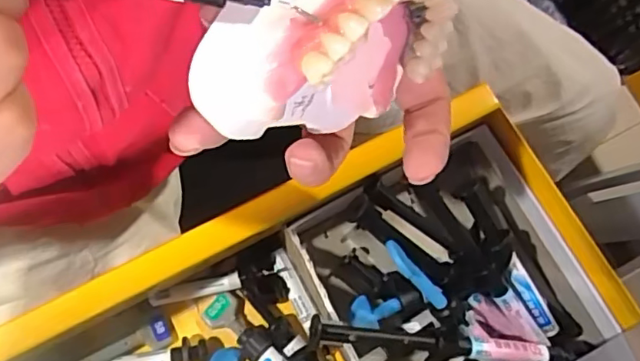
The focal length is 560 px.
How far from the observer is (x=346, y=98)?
190 millimetres

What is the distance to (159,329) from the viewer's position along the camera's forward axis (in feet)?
1.035

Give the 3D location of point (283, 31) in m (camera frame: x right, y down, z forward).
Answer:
(-0.010, -0.040, 0.149)

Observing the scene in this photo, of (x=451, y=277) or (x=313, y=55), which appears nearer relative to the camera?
(x=313, y=55)

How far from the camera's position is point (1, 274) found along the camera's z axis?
0.354 m

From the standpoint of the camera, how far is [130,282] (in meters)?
0.272

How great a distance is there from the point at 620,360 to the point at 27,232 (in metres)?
0.353

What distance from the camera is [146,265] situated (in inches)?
10.83

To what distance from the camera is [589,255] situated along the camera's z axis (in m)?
0.296

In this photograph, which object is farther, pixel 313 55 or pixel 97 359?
pixel 97 359

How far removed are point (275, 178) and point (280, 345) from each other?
27.0cm

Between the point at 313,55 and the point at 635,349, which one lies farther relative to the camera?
the point at 635,349

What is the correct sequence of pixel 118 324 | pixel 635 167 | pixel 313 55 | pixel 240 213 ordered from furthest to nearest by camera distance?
pixel 635 167
pixel 118 324
pixel 240 213
pixel 313 55

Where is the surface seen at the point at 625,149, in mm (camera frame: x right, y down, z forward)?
(399, -43, 762)

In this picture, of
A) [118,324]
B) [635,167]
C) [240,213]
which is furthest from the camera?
[635,167]

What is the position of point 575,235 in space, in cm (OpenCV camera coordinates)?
(12.9, 2.7, 29.7)

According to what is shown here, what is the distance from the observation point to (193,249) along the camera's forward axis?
277mm

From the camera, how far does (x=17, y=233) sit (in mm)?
362

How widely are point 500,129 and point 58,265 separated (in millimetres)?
294

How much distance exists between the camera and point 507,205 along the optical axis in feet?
1.099

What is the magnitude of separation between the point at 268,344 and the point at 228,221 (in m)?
0.077

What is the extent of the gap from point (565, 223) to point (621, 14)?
0.813 m

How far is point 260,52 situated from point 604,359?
256mm
